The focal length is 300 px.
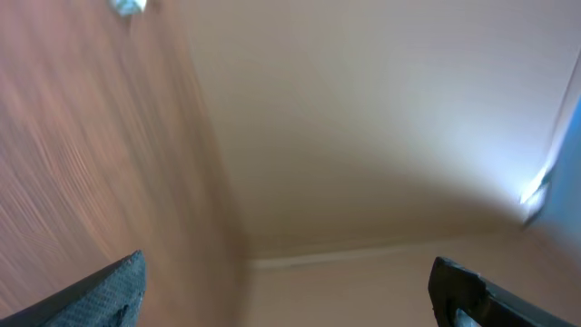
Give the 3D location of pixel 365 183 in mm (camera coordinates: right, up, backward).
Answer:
(175, -48, -665)

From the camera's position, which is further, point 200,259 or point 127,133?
point 200,259

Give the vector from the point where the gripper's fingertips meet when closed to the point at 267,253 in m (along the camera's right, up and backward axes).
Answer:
(-0.053, -0.202, -0.669)

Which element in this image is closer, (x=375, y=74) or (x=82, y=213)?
(x=82, y=213)

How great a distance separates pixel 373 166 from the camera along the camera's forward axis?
64.3cm

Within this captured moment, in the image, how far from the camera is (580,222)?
0.617 m

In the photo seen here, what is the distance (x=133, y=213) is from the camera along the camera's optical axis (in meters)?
0.298

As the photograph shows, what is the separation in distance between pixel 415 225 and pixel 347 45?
1.512ft

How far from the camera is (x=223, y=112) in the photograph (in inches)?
23.29

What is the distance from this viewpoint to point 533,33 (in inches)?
20.15

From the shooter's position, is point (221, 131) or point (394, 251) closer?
point (221, 131)

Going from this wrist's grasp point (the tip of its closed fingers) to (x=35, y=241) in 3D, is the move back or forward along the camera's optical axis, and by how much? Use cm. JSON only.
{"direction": "forward", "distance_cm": 9.9}

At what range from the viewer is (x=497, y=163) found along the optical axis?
637 millimetres

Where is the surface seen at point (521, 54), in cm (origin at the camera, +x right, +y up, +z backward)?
(42.4, 19.5, -52.9)

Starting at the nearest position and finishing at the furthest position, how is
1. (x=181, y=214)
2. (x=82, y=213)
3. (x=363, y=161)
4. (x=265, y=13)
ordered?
1. (x=82, y=213)
2. (x=181, y=214)
3. (x=265, y=13)
4. (x=363, y=161)

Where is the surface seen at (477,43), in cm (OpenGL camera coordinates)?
(33.8, 21.3, -52.1)

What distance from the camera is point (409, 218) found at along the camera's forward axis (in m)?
0.710

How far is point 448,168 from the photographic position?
2.112 feet

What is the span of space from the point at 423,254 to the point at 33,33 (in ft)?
2.540

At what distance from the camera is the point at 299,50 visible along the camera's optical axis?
1.746 ft

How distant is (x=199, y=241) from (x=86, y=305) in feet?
1.292

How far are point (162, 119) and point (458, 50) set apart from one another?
20.31 inches

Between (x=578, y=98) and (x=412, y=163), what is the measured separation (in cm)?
32.5

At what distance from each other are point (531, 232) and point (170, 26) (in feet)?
2.929

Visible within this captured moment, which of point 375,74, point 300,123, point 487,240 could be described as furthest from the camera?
point 487,240

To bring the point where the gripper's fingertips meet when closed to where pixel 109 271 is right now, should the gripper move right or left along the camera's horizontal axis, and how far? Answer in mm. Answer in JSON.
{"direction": "left", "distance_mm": 47}

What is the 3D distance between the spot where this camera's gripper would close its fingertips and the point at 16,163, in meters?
0.203
